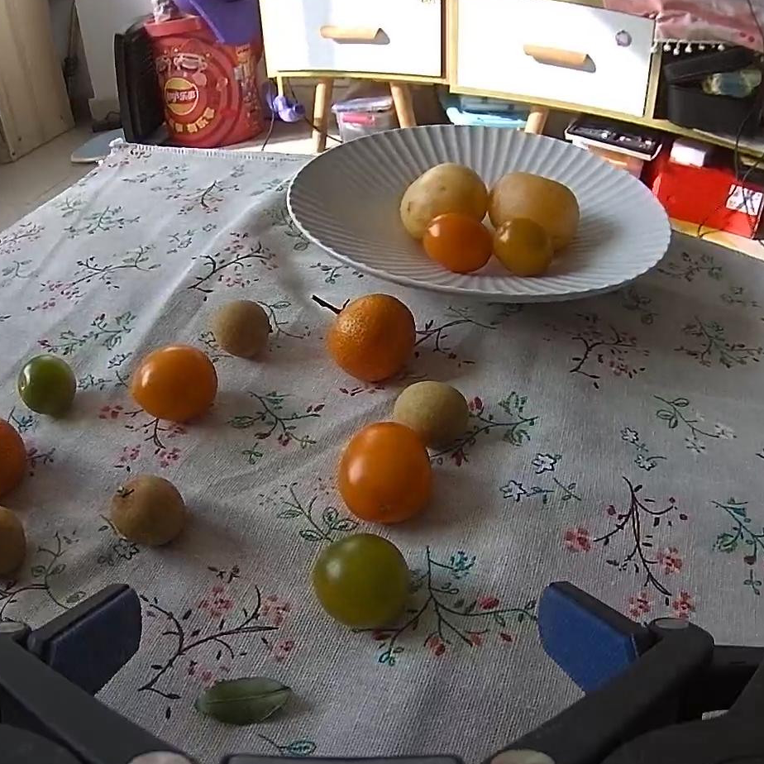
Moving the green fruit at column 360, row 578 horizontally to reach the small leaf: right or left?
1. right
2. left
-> 2
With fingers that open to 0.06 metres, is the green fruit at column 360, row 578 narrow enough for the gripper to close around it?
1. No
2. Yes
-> 2
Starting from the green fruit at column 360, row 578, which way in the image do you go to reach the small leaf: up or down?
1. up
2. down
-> 2
